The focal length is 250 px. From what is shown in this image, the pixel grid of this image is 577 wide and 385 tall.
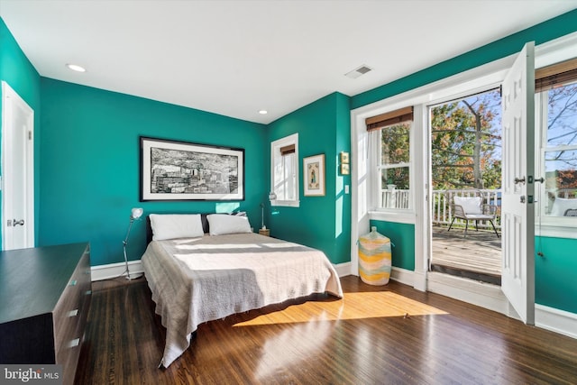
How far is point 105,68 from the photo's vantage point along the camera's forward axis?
2816mm

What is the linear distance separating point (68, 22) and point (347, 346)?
348 centimetres

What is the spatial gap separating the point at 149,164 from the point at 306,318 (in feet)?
10.3

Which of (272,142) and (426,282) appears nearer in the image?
(426,282)

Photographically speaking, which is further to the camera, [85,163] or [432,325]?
[85,163]

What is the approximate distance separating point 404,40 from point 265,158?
320 centimetres

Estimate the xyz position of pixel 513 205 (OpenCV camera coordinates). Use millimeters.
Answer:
(1829, 103, 2004)

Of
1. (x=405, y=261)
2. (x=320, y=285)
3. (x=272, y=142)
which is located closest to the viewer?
(x=320, y=285)

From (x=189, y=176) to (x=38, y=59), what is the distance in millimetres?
2129

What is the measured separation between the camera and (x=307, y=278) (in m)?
2.55

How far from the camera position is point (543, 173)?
2264 millimetres

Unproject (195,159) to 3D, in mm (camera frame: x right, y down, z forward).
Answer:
(-1568, -561, 4141)

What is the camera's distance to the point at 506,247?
2189 millimetres

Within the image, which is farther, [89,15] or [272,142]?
[272,142]

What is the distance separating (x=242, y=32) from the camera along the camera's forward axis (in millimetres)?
2188

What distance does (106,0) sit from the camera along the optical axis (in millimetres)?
1821

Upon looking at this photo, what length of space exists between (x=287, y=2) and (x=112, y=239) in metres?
3.61

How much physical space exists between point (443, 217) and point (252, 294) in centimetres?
531

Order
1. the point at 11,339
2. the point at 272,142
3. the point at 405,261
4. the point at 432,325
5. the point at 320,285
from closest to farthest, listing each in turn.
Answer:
the point at 11,339
the point at 432,325
the point at 320,285
the point at 405,261
the point at 272,142

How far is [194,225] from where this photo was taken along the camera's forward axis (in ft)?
12.3

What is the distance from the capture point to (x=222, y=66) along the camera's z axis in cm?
278

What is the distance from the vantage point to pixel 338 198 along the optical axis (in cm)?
348

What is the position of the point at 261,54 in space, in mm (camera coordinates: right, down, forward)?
(-284, -1422, 2541)
